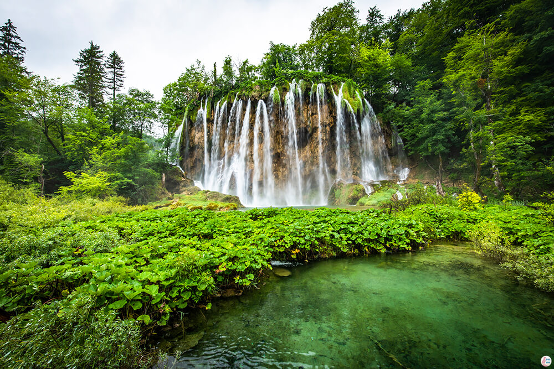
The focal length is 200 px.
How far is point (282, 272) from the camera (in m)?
3.588
